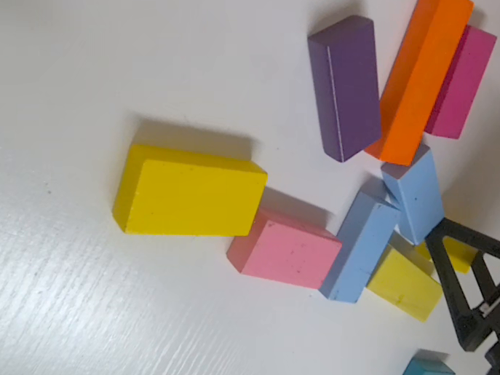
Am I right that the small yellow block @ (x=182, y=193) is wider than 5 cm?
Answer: No.
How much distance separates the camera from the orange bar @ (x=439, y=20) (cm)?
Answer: Around 24.7 cm.
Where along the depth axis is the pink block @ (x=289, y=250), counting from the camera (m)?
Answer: Around 0.242 m.
